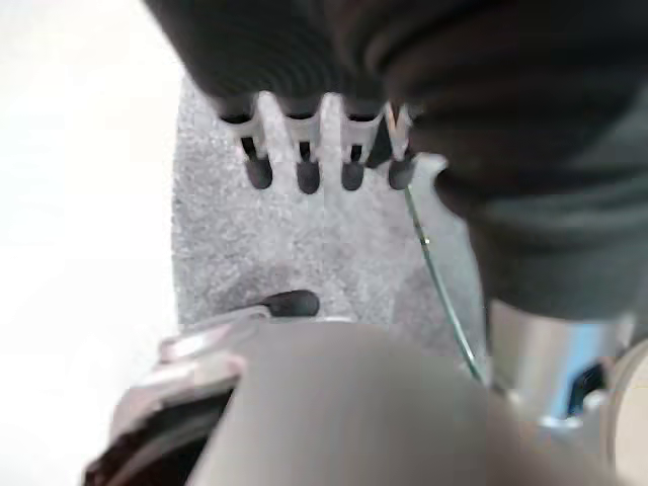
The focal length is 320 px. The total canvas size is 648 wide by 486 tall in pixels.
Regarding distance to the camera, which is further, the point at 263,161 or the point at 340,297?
the point at 340,297

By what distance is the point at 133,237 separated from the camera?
2.055 ft

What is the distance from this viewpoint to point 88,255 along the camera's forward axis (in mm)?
612

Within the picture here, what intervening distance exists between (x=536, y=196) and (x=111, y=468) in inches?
5.98

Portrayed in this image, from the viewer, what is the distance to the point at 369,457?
79 mm

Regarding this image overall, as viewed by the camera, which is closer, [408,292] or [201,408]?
[201,408]

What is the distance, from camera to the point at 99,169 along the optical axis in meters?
0.628

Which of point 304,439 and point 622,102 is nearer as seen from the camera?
point 622,102

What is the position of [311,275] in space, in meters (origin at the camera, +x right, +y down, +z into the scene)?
(-0.040, 0.033, 0.668)

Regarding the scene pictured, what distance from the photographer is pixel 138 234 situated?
62.8 centimetres

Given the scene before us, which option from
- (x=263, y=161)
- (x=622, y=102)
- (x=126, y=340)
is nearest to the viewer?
(x=622, y=102)

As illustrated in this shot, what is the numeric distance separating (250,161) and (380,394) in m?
0.095

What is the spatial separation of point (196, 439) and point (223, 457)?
0.042 meters

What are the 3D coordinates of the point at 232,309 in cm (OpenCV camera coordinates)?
(-19.8, 9.9, 63.9)

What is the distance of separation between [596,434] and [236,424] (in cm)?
34.2

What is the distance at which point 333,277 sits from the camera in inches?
26.61

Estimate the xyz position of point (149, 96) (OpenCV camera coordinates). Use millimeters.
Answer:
(-372, -337, 651)

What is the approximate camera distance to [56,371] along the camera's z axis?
0.593m

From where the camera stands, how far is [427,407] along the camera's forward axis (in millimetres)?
87

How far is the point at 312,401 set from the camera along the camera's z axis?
0.104m

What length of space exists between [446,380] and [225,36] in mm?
103

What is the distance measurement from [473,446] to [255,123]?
0.110 meters

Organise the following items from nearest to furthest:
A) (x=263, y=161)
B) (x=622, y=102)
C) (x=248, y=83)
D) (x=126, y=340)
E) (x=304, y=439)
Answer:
(x=622, y=102), (x=248, y=83), (x=304, y=439), (x=263, y=161), (x=126, y=340)
